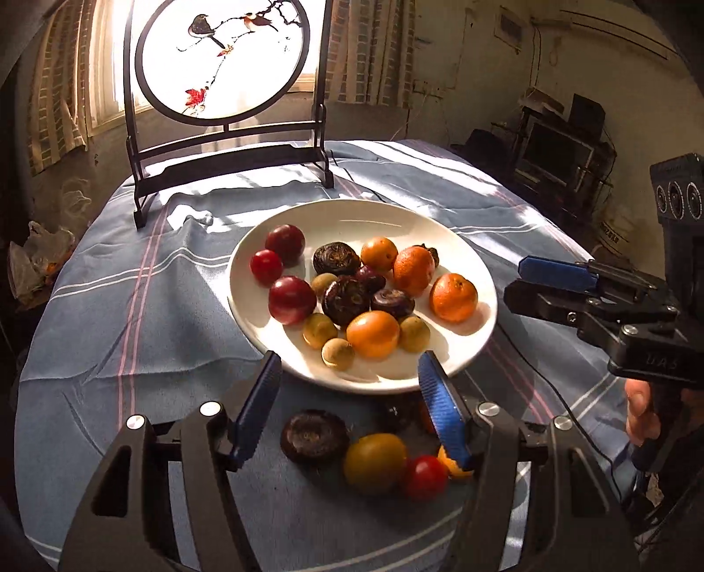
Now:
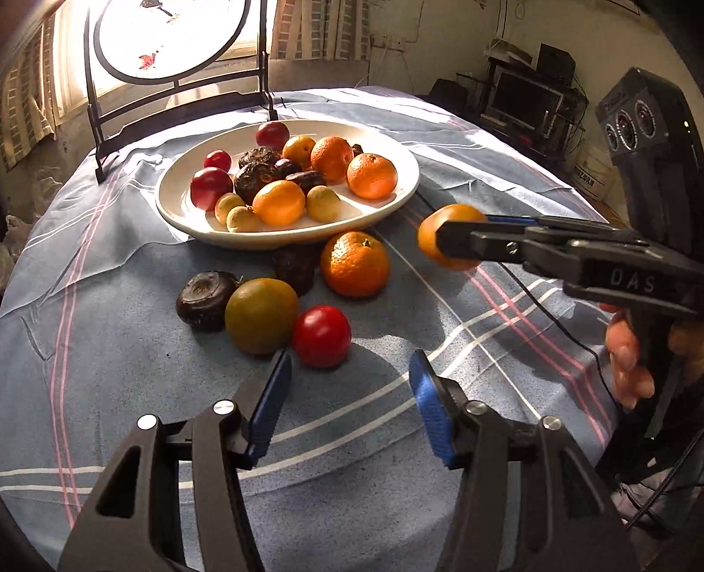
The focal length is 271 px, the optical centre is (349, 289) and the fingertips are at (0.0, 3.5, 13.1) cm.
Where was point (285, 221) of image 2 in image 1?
[381, 356]
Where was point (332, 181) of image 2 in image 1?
[413, 295]
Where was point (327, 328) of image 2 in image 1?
[433, 477]
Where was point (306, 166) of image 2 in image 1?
[390, 277]
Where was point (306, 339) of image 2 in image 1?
[415, 486]
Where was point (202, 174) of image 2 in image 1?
[282, 286]
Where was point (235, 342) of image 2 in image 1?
[350, 487]
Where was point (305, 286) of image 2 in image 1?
[404, 426]
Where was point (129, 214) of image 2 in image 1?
[188, 300]
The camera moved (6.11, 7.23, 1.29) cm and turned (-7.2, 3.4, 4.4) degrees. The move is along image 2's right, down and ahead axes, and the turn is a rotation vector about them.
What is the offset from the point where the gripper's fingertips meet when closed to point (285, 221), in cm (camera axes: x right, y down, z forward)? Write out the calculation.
In image 1: (381, 356)
Lens distortion: small
Without the rotation = (381, 356) rotated by (7.2, -3.4, -4.4) degrees = (368, 319)
Parallax in y = 319 − 221 = 98 px
Pixels from centre = 319 − 289 = 30 px
Depth = (focal length × move down − pixels from centre × move ahead) ÷ parallax = (271 × 7.23 − 30 × 1.29) ÷ 98 = (1959.33 − 38.7) ÷ 98 = 1920.63 ÷ 98 = 19.6 cm
Right of the camera ≈ -4.8 cm
Down from the camera ≈ -5.0 cm
Offset = (right, down, depth) − fingertips = (-4.8, -5.0, 19.6) − (0.0, 3.5, 13.1) = (-4.8, -8.5, 6.5) cm
Between the fingers? no
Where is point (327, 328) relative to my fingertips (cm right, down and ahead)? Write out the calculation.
In image 1: (433, 477)
Lens distortion: too large to triangulate
Estimated depth ≈ 12.6 cm
Right of the camera = (x − centre x) × depth ÷ focal length = (327 − 349) × 12.6 ÷ 271 = -1.0 cm
Down from the camera = (y − centre y) × depth ÷ focal length = (328 − 289) × 12.6 ÷ 271 = 1.8 cm
Offset = (right, down, depth) − fingertips = (-1.0, 1.8, 12.6) − (0.0, 3.5, 13.1) = (-1.0, -1.7, -0.5) cm
Between the fingers? maybe
